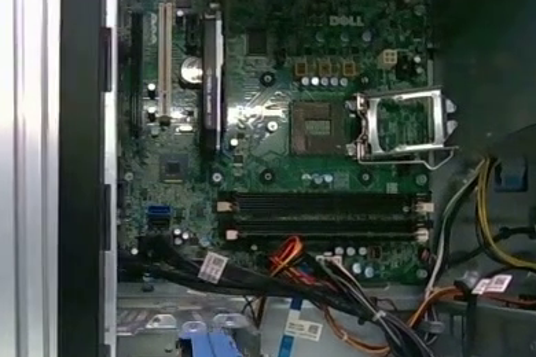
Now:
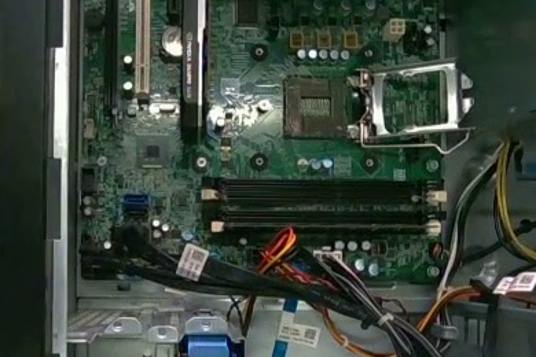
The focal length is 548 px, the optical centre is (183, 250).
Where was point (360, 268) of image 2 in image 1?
[358, 271]
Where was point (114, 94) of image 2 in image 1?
[139, 116]
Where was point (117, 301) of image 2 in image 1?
[141, 300]
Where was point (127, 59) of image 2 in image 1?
[150, 86]
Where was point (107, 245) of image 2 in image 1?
[135, 251]
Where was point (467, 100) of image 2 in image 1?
[452, 123]
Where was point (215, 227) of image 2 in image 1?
[229, 235]
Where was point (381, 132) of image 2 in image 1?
[376, 150]
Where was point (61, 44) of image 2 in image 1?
[110, 89]
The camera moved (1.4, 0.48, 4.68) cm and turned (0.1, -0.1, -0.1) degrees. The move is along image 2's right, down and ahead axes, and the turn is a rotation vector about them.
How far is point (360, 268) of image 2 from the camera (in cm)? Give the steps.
Match in image 1: (358, 271)
Lens distortion: small
Corrected for the turn = (358, 271) rotated by (-0.1, 0.1, 0.1) degrees = (359, 272)
Parallax in y = 272 - 268 = 4 px, too small to triangulate
Depth by eye: about 36.0 cm
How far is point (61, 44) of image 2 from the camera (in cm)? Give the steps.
Match in image 1: (110, 89)
Lens distortion: small
Corrected for the turn = (110, 89) rotated by (-0.1, 0.1, 0.1) degrees = (111, 90)
Parallax in x = 111 - 61 = 50 px
Pixels from centre = 111 - 183 = -72 px
Depth = (focal length * move right - pixels from centre * move ahead) / parallax = (548 * 1.4 - (-72) * 4.68) / 50 = (767.2 - (-336.96)) / 50 = 1104.16 / 50 = 22.1 cm
